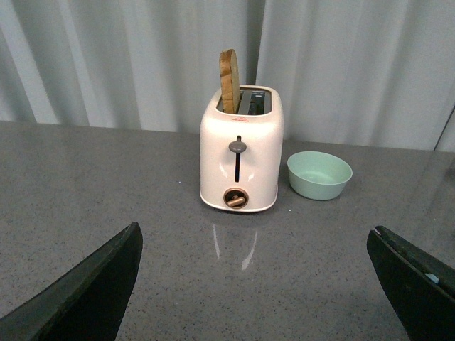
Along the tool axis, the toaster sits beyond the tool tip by 28.0 centimeters.
